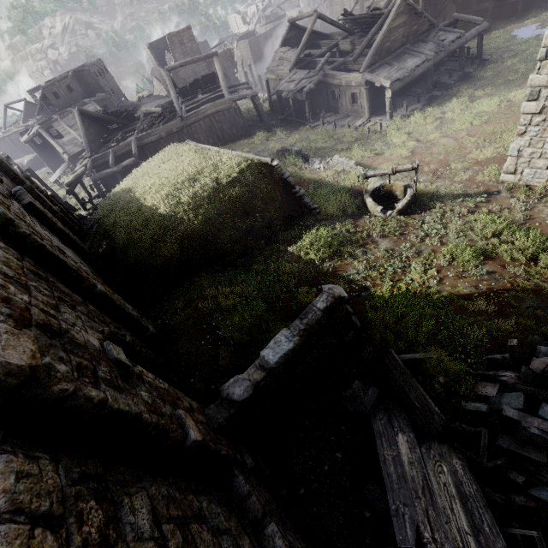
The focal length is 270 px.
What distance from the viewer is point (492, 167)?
13.2 meters

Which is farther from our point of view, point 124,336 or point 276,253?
point 276,253

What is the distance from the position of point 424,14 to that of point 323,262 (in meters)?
23.9

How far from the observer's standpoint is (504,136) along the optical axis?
47.2 ft

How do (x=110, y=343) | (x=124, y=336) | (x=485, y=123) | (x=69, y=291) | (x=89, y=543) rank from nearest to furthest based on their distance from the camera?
(x=89, y=543)
(x=110, y=343)
(x=69, y=291)
(x=124, y=336)
(x=485, y=123)

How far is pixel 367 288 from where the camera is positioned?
8.98 meters

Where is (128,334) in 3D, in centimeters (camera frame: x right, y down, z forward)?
(-359, 149, 678)

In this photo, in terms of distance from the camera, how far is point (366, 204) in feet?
40.4

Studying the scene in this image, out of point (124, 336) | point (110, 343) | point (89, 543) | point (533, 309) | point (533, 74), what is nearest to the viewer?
point (89, 543)

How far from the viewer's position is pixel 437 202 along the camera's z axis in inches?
468

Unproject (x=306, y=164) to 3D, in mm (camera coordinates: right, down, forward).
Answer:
(2164, -7166, 17984)

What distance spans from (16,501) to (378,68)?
90.3 feet

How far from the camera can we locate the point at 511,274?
8.17 meters

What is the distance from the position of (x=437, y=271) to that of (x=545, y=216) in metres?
5.11

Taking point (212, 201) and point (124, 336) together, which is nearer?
point (124, 336)

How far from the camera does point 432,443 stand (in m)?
5.14

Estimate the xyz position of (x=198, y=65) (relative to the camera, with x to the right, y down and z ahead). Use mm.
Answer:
(-11728, -32269, 42406)

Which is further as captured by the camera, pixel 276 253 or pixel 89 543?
pixel 276 253

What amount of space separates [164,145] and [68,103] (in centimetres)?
3067

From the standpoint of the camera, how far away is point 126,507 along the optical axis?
2154mm

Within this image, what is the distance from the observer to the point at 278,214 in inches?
468

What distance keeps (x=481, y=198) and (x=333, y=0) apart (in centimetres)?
6755

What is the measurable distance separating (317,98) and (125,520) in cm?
3073
